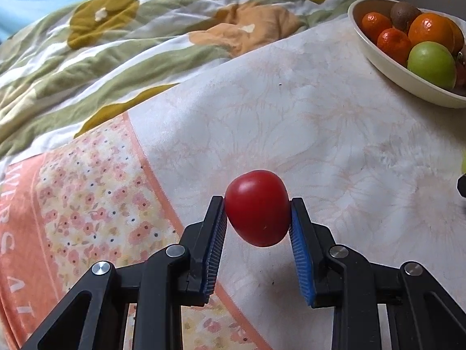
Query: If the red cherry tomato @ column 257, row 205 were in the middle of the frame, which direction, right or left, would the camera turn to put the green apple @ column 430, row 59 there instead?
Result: Right.
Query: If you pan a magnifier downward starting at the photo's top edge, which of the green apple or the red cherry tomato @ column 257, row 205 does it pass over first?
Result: The green apple.
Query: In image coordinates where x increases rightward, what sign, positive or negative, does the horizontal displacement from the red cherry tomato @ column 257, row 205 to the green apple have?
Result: Positive.
